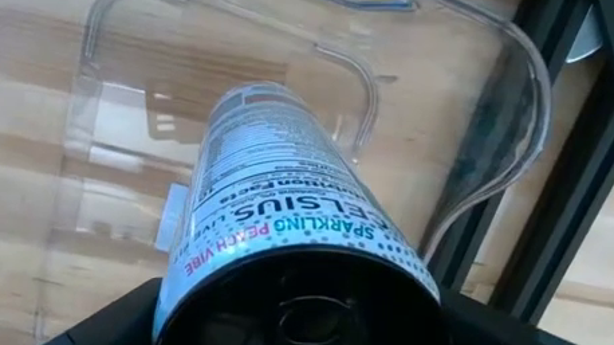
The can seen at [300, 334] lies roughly 2.8 centimeters from the fingertips.
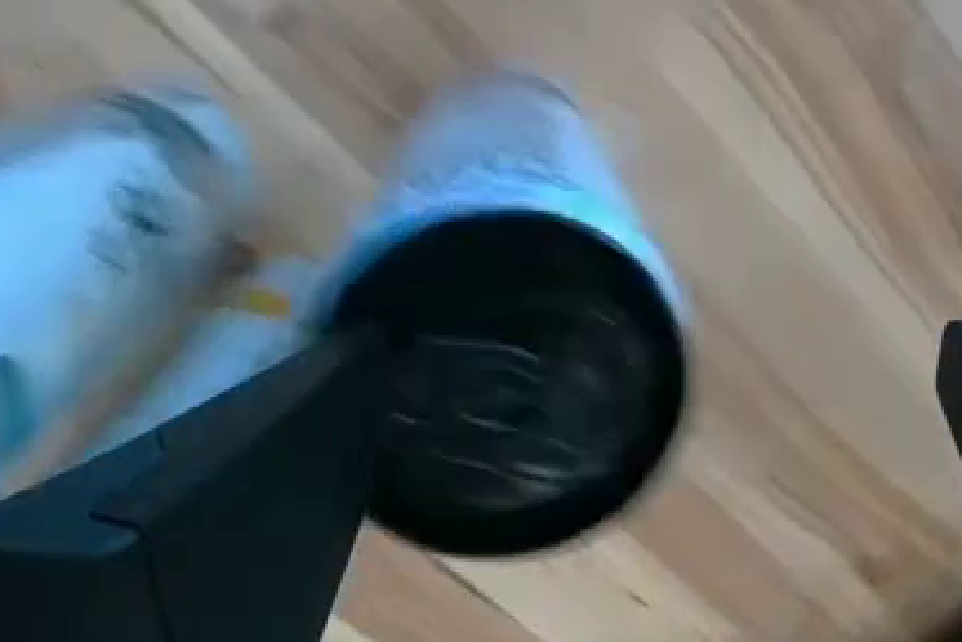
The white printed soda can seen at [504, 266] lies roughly 2.5 centimeters from the fingertips.
